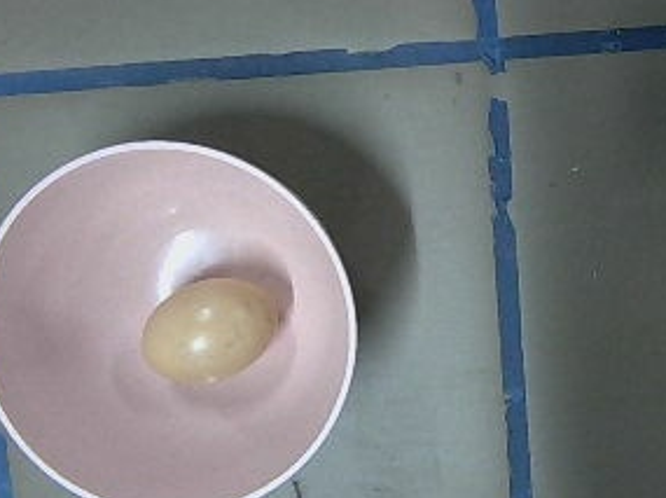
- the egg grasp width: 0.052 m
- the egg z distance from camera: 0.449 m
